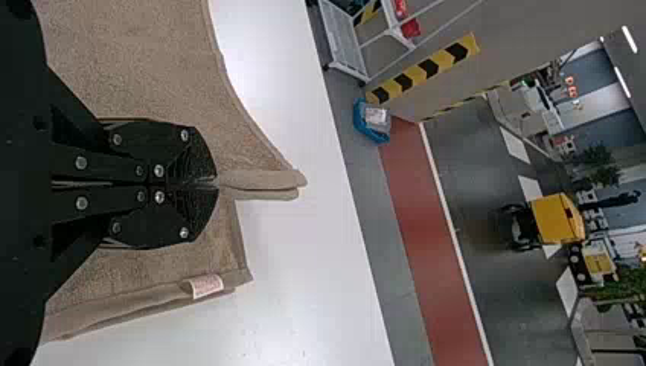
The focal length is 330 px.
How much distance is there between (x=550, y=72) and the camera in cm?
937.4

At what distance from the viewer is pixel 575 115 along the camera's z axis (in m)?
11.553

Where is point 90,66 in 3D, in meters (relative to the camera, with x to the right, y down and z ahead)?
(-0.206, -0.100, 0.285)

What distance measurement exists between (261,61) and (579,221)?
488.5 centimetres

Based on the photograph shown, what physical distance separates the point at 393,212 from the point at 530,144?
8128 mm

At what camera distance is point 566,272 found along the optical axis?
6595 millimetres

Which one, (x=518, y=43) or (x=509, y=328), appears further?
(x=509, y=328)

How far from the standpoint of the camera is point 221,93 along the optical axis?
0.362m

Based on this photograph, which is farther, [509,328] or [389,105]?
[509,328]

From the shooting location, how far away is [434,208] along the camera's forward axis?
280.9cm

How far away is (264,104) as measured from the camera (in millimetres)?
439

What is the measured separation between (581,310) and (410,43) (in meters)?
6.672

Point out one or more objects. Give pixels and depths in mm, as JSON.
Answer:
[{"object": "small pale tag", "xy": [204, 285], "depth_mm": 301}]

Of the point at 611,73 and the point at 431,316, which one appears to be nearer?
the point at 431,316

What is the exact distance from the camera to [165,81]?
324 mm

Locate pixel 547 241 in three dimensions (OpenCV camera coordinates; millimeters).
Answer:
(2659, 727, 3970)

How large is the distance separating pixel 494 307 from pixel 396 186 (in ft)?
5.715

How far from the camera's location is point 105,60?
11.56 inches
